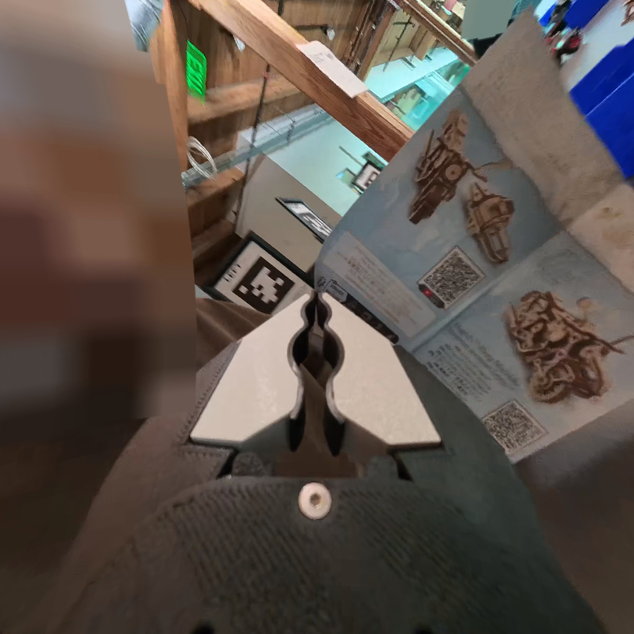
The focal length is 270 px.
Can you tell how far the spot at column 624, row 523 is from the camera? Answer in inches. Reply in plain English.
From where the picture was taken, the spot at column 624, row 523 is about 6.2 inches away.

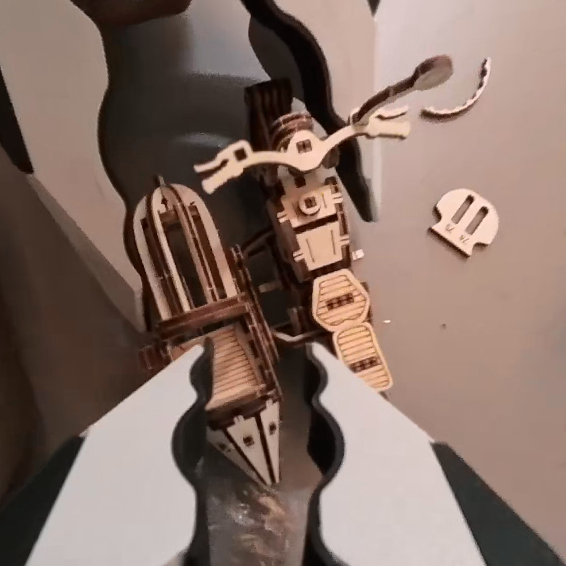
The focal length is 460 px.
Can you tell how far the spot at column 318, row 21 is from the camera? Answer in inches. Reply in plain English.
From where the picture was taken, the spot at column 318, row 21 is about 5.8 inches away.

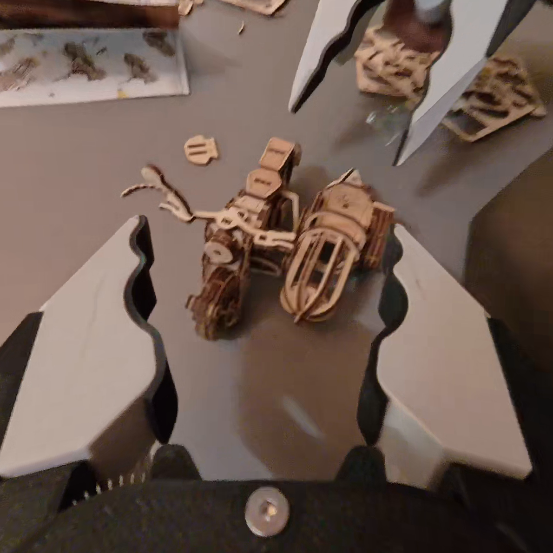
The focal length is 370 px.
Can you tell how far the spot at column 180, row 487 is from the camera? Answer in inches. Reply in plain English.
From where the picture was taken, the spot at column 180, row 487 is about 2.1 inches away.

